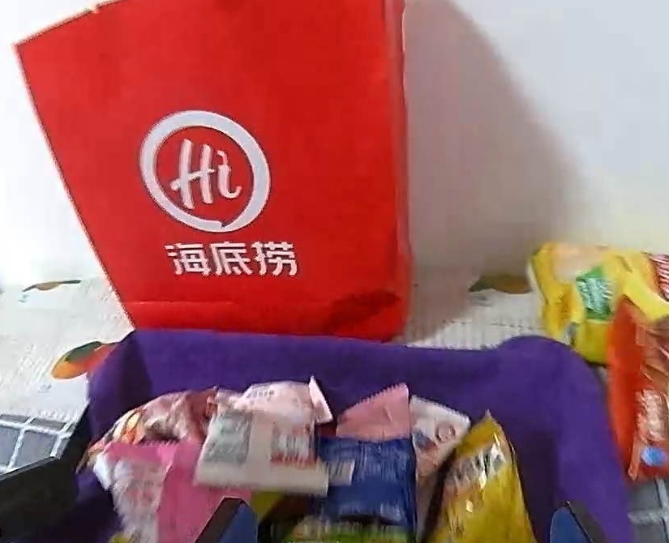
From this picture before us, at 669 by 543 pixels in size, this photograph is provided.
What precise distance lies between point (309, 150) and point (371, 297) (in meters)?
0.11

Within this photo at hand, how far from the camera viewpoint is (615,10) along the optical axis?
29.1cm

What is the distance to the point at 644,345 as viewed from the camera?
0.26 meters

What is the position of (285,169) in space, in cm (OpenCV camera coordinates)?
(-2.8, -5.8, 27.8)

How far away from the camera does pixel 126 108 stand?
265 mm

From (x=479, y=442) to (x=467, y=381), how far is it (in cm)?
8.1

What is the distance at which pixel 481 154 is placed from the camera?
381 millimetres

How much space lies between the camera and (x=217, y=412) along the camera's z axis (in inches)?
10.20

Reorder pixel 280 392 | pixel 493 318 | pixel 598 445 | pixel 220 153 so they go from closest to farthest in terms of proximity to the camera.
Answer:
pixel 598 445 → pixel 220 153 → pixel 280 392 → pixel 493 318

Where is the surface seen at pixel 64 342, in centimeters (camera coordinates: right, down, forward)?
(-26.0, 5.4, 42.6)

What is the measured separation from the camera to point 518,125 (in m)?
0.36

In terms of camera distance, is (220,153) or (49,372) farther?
(49,372)

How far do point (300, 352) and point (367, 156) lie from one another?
137 mm

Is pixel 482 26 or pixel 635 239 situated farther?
pixel 635 239

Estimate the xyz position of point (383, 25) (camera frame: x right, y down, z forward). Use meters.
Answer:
(0.019, -0.122, 0.223)

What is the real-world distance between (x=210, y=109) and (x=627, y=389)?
288 mm

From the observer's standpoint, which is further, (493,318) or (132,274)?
(493,318)

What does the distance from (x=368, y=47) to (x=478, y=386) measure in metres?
0.21

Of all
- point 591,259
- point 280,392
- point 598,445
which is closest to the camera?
point 598,445

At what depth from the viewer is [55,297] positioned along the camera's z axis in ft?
1.59

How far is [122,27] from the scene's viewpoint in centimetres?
23.4

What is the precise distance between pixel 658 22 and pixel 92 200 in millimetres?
421

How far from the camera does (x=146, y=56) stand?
244 mm
